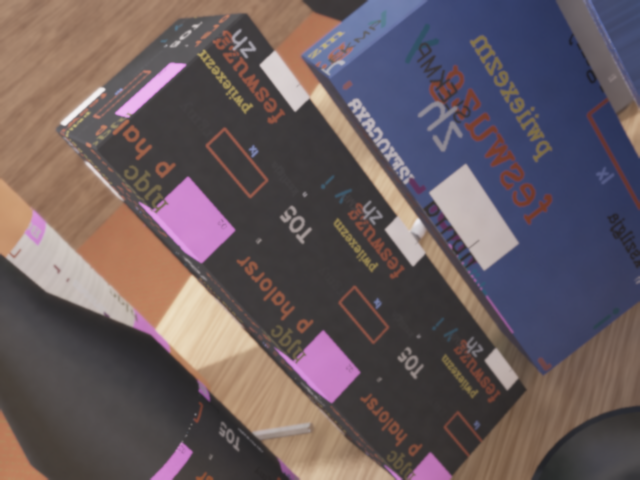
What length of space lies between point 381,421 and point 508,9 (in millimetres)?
165

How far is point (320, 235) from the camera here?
309 mm

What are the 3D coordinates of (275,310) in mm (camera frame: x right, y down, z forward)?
(-16, 26, 306)

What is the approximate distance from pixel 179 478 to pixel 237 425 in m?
0.036

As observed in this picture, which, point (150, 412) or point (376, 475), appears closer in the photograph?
point (150, 412)

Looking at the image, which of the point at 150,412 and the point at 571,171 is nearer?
the point at 150,412

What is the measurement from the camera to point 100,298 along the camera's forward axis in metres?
0.472

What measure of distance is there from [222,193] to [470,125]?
3.86 inches

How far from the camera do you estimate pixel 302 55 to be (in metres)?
0.330

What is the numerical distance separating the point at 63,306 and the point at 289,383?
222mm

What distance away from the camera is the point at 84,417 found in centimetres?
27.2

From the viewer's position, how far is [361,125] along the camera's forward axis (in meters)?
0.309

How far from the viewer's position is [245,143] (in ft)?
0.945

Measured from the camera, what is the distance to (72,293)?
45.6 cm

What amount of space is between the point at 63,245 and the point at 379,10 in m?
0.243

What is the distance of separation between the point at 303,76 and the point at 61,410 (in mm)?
3649

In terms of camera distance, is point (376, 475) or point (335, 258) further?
point (376, 475)

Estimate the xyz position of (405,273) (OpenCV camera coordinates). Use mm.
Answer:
(33, 13, 330)

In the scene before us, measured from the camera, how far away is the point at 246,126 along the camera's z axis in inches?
11.29

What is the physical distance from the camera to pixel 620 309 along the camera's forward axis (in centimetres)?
37.0

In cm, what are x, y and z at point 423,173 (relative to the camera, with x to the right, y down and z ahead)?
(3.9, -2.5, 31.9)

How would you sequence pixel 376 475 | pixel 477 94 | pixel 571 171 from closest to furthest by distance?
pixel 477 94 → pixel 571 171 → pixel 376 475

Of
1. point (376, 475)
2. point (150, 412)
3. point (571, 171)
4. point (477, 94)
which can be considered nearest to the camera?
point (150, 412)
